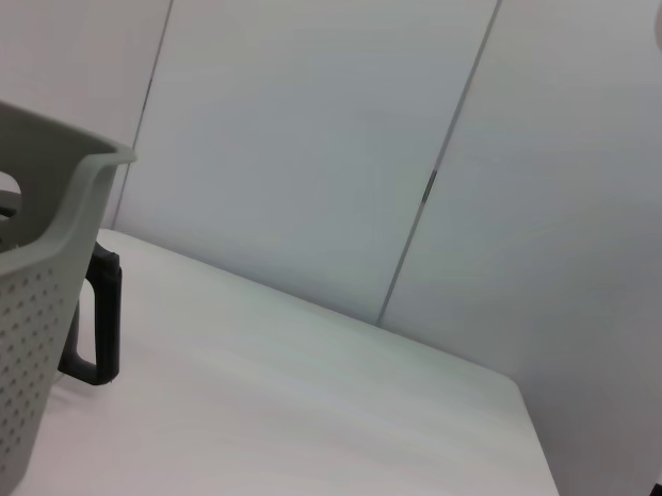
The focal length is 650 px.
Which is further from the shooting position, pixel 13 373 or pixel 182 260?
pixel 182 260

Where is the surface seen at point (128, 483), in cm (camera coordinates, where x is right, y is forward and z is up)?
(-11.9, 38.2, -13.9)

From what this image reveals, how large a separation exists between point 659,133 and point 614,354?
0.27 metres

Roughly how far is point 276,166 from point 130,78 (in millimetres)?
215

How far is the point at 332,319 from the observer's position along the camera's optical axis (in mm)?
803

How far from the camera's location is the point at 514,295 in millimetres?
816

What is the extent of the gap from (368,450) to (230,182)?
44.7 cm

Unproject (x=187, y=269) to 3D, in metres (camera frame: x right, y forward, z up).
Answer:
(-0.179, 0.802, -0.027)

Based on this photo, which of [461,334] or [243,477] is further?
[461,334]

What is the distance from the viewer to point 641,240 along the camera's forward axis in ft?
2.56

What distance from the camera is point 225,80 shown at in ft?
2.72

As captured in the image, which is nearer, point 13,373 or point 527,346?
point 13,373

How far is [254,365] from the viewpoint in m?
0.59

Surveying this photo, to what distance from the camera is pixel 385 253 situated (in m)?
0.83

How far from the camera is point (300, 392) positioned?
0.57 metres

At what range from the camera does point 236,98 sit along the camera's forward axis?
0.83 m

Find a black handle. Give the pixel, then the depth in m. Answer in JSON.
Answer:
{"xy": [98, 315], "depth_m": 0.425}

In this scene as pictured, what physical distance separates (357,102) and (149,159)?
28.5 cm
